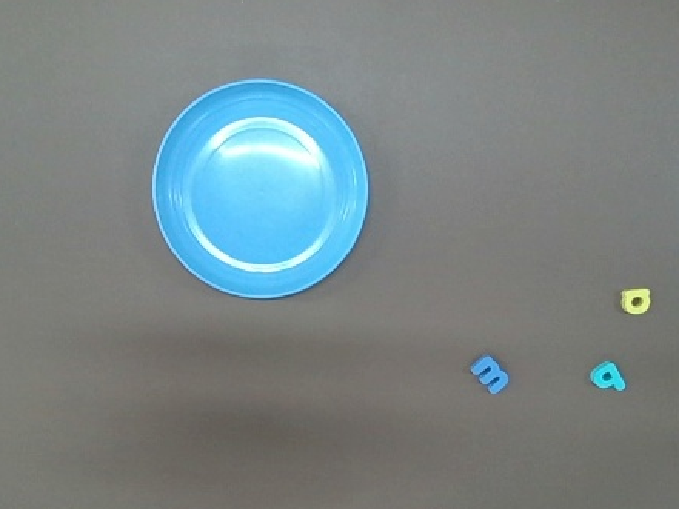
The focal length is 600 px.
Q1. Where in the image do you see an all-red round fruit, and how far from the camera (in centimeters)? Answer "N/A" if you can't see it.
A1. N/A

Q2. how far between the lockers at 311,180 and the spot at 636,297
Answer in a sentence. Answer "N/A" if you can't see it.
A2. N/A

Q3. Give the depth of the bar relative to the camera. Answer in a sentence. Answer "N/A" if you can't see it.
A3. N/A

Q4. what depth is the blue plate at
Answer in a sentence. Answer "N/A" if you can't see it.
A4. Relative to the camera, the blue plate sits at a depth of 56.4 cm.

